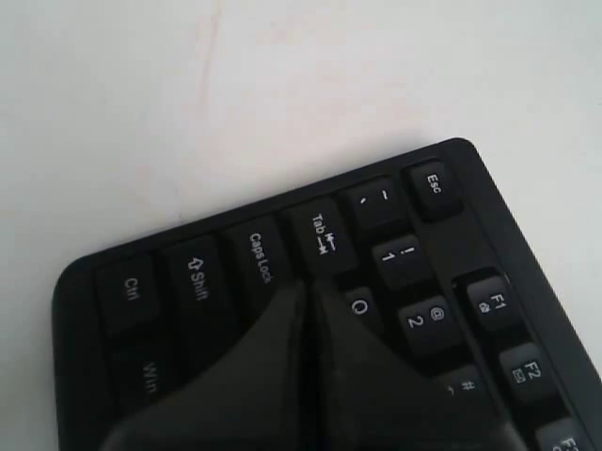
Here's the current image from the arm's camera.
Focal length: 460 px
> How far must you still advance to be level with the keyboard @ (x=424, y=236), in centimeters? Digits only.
2.6
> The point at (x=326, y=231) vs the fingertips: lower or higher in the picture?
higher
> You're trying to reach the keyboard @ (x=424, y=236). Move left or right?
right
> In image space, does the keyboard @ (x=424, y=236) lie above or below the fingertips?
above
